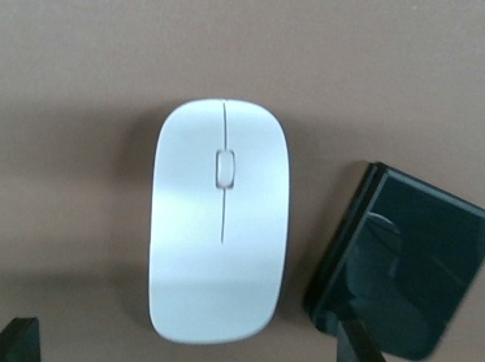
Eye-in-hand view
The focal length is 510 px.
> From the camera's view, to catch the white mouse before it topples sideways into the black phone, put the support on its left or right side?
right
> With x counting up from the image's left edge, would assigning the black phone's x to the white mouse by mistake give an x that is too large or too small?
too large
